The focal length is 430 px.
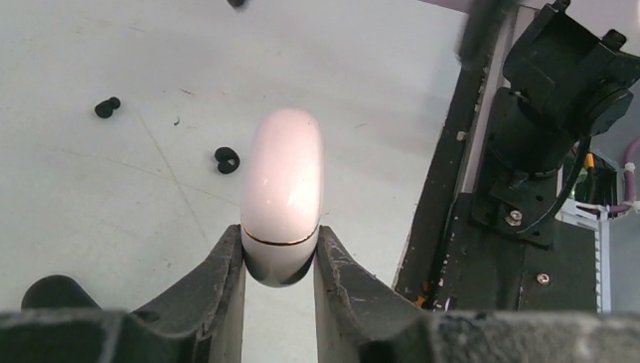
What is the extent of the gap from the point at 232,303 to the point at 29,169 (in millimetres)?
379

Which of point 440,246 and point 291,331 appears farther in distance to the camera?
point 440,246

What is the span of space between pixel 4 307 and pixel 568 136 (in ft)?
1.520

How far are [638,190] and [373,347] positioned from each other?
1.596 ft

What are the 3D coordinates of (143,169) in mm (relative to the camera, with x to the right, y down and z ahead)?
(-165, -11, 387)

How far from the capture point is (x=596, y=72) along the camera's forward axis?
305 millimetres

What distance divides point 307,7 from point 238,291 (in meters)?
0.549

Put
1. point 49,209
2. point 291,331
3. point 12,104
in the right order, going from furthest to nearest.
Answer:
1. point 12,104
2. point 49,209
3. point 291,331

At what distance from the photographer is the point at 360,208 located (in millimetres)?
386

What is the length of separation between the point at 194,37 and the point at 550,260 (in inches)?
17.76

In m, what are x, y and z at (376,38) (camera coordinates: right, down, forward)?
(0.071, -0.183, 0.552)

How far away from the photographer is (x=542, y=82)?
334 millimetres

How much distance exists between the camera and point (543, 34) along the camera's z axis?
32.9cm

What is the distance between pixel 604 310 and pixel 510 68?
0.669 ft

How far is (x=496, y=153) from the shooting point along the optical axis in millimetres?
418

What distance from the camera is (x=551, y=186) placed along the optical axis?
1.331ft

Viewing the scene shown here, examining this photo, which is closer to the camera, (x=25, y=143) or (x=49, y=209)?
(x=49, y=209)

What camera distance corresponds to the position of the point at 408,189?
15.94 inches

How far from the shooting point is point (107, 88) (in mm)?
450

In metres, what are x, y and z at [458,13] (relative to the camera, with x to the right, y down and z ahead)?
(0.192, -0.234, 0.608)

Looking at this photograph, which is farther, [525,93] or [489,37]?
[525,93]

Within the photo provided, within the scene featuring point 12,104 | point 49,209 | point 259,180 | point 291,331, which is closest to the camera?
point 259,180

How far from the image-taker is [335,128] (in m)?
0.445
